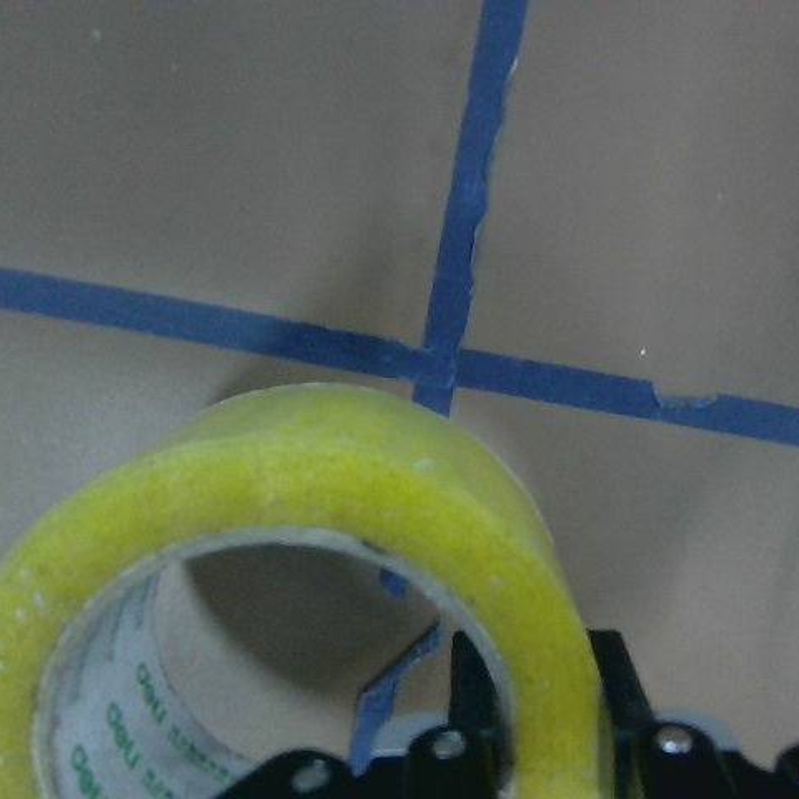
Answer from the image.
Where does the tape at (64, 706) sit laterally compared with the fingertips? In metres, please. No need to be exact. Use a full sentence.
The side-to-side move that centers the gripper on the tape at (64, 706) is 0.08 m to the left.
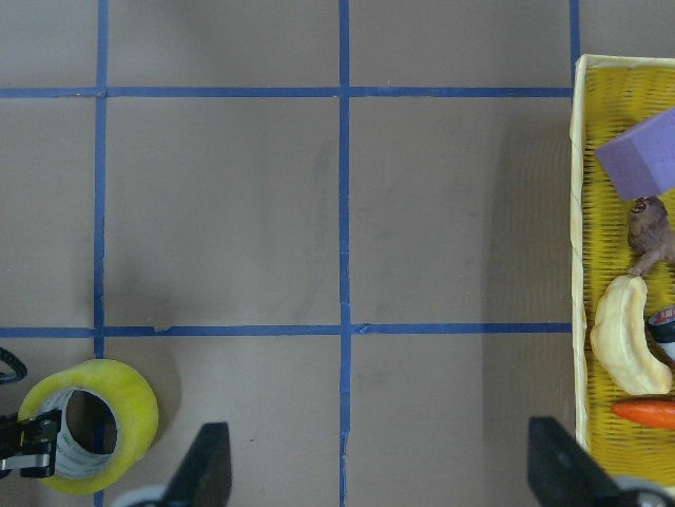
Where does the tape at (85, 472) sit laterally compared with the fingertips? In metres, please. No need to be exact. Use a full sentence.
The side-to-side move that centers the gripper on the tape at (85, 472) is 0.25 m to the left.
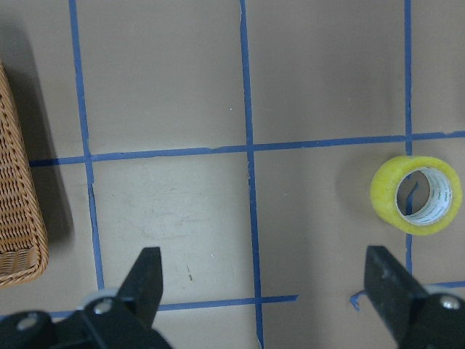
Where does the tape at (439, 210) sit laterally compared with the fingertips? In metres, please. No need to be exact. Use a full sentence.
The side-to-side move that centers the gripper on the tape at (439, 210) is 0.27 m to the right.
